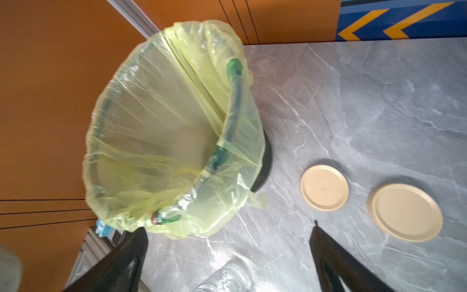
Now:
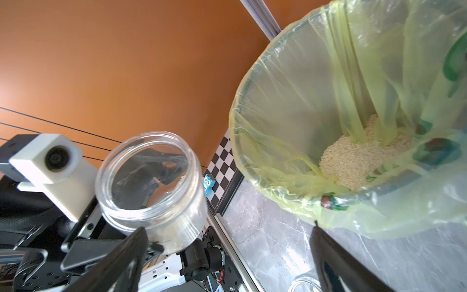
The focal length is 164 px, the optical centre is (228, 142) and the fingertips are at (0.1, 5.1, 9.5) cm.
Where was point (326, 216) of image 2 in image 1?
[177, 228]
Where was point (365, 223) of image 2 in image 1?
[198, 226]
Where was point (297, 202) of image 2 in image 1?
[134, 226]
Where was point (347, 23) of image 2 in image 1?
[181, 49]
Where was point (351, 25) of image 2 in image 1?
[185, 50]
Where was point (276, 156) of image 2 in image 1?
[155, 175]
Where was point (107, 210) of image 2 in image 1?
out of view
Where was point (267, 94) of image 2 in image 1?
[135, 112]
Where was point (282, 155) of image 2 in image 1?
[162, 172]
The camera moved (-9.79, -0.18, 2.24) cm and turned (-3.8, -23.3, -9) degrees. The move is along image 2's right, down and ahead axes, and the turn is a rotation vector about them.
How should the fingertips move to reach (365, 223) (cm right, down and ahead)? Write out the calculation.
In image 1: (198, 226)
Lens distortion: small
Without the rotation = (198, 226) rotated by (3.8, 23.3, 9) degrees = (254, 212)
Parallax in x = 254 - 365 = -111 px
Pixels from centre = 254 - 228 = 26 px
Depth = (focal length * move right - pixels from centre * move ahead) / parallax = (164 * (-9.79) - 26 * 2.24) / (-111) = (-1605.56 - 58.24) / (-111) = -1663.8 / (-111) = 15.0 cm
Right of the camera ≈ 12.6 cm
Down from the camera ≈ 6.9 cm
From the fingertips = (right, down, depth) - fingertips = (12.6, 6.9, 15.0) - (0.1, 5.1, 9.5) = (12.5, 1.8, 5.5) cm
Between the fingers? no
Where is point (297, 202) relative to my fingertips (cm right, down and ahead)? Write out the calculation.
In image 1: (134, 226)
Lens distortion: small
Without the rotation = (134, 226) rotated by (3.8, 23.3, 9) degrees = (202, 194)
Parallax in x = 202 - 297 = -95 px
Pixels from centre = 202 - 228 = -26 px
Depth = (focal length * move right - pixels from centre * move ahead) / parallax = (164 * (-9.79) - (-26) * 2.24) / (-95) = (-1605.56 - (-58.24)) / (-95) = -1547.32 / (-95) = 16.3 cm
Right of the camera ≈ 6.9 cm
Down from the camera ≈ 5.6 cm
From the fingertips = (right, down, depth) - fingertips = (6.9, 5.6, 16.3) - (0.1, 5.1, 9.5) = (6.8, 0.5, 6.8) cm
Between the fingers? no
